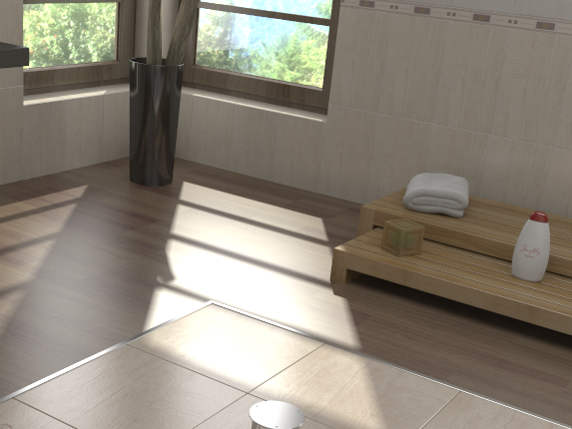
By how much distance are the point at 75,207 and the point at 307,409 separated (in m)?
2.10

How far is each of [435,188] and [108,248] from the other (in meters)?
1.49

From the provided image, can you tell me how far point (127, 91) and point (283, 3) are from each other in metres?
1.03

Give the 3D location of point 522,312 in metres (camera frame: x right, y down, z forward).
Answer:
(0.87, 0.36, 3.30)

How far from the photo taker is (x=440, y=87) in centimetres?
451

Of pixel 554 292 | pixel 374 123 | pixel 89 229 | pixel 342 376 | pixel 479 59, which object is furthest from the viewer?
pixel 374 123

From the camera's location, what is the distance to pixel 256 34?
5.22 meters

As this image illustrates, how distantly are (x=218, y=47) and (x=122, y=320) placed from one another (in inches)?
105

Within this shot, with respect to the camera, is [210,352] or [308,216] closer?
[210,352]

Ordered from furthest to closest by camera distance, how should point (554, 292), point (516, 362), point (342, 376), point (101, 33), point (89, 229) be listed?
point (101, 33) > point (89, 229) > point (554, 292) > point (516, 362) > point (342, 376)

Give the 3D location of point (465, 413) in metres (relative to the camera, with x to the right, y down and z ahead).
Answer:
(0.55, 0.61, 2.72)

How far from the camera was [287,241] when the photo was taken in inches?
162

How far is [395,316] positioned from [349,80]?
1.75m

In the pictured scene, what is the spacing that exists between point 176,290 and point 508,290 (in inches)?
49.9

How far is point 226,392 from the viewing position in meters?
2.68

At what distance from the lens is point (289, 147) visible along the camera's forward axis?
5.03m

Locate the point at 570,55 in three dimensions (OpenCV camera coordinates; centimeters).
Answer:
(128, -72, 416)

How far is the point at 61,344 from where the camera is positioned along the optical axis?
287 cm

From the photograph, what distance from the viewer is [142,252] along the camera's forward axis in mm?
3784

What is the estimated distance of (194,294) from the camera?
3.40 meters

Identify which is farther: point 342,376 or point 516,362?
point 516,362

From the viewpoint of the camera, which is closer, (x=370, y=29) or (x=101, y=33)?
(x=370, y=29)

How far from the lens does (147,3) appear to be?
5.35 m
